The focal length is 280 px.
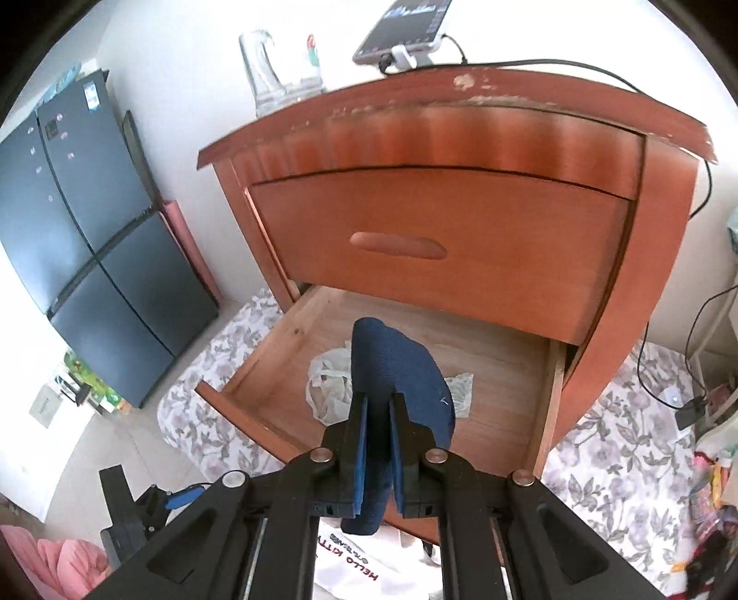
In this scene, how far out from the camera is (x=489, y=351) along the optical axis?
35.9cm

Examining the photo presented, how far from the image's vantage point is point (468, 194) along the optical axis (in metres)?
0.184

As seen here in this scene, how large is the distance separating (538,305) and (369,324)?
0.166 m

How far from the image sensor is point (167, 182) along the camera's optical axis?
3.549 ft

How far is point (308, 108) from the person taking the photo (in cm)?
15.9

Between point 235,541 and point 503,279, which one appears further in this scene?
point 503,279

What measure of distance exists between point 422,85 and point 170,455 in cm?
154.8

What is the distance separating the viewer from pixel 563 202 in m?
0.146

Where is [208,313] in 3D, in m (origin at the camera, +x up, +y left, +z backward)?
(0.075, 1.046, -1.569)

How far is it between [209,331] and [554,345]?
1.777 meters

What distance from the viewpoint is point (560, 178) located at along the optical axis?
135mm

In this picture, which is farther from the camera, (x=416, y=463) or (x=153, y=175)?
(x=153, y=175)

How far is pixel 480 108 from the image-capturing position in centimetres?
12.6

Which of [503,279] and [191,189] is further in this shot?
[191,189]

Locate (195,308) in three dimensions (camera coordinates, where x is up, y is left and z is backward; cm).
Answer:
(10.3, 108.2, -146.9)

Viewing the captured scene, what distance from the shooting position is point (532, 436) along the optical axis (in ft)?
0.854

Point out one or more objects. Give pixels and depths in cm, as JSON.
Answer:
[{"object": "open drawer", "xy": [549, 402], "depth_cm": 22.9}]

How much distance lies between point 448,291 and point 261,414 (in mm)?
295
